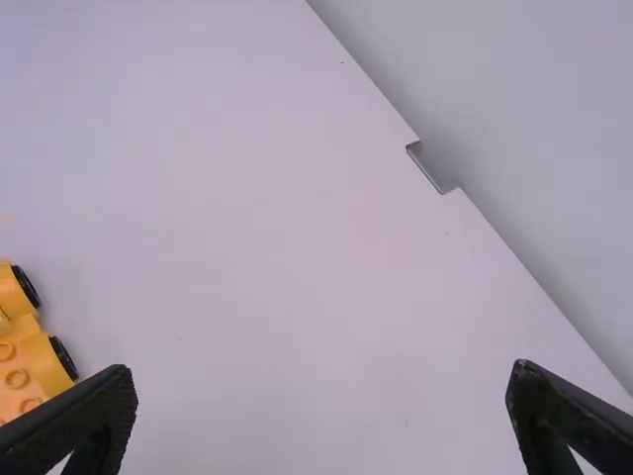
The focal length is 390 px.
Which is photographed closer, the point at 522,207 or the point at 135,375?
the point at 135,375

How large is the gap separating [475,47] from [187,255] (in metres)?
0.322

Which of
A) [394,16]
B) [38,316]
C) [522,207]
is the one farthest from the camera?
[394,16]

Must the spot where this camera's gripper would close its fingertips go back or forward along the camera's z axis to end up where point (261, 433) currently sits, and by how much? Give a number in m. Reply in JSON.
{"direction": "forward", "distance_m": 0.141}

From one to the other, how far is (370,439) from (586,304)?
10.11 inches

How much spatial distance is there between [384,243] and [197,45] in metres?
0.263

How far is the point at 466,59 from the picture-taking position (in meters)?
0.374

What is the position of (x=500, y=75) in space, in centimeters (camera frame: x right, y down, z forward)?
(16.9, -15.3, 35.4)

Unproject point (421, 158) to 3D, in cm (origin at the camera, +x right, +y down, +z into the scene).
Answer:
(11.7, -9.3, 43.5)

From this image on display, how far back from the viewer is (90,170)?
278 mm

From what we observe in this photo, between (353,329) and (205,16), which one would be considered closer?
(353,329)

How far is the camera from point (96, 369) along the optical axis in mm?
223

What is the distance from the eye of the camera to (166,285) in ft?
0.848

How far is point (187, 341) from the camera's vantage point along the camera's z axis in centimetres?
24.6

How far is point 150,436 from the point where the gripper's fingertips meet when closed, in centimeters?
17.1

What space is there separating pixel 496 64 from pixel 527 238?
17.1 centimetres

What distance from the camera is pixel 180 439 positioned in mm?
220

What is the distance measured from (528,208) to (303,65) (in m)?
0.274

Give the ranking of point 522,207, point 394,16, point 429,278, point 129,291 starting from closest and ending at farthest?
point 129,291, point 429,278, point 522,207, point 394,16

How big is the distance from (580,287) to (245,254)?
1.029 ft

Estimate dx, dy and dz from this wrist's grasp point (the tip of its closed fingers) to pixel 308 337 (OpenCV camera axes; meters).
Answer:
(-0.008, 0.033, 0.180)

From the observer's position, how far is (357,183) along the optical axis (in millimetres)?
360

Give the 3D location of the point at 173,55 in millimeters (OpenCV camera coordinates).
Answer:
(-134, -173, 357)

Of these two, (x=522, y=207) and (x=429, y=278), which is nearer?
(x=429, y=278)

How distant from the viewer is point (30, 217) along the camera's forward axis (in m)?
0.249

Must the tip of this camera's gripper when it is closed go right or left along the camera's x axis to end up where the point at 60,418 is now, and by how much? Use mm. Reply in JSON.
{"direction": "left", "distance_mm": 47}

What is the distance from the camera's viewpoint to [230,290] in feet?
0.891
